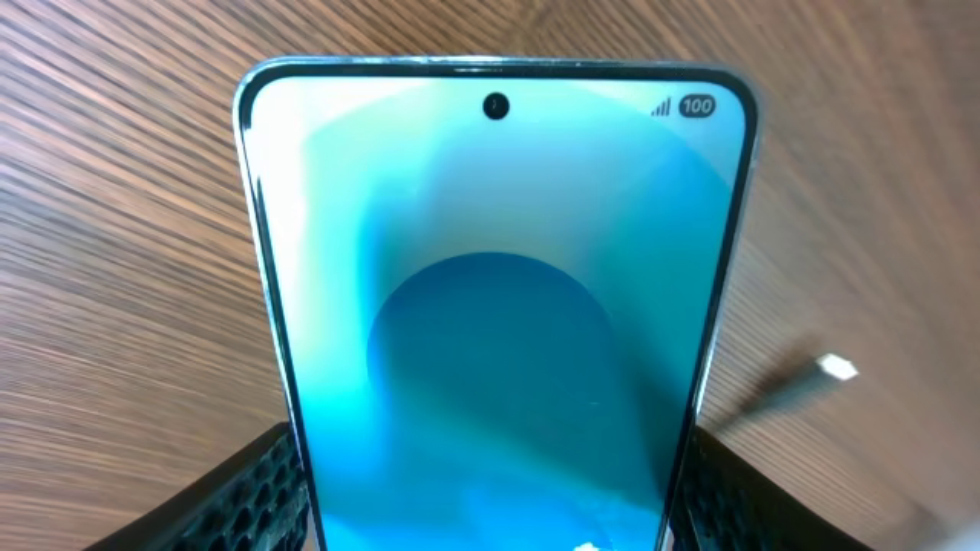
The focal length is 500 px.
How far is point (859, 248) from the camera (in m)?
0.168
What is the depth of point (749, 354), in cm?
18.1
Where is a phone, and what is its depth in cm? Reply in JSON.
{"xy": [498, 198], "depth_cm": 6.9}
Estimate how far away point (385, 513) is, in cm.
9.4
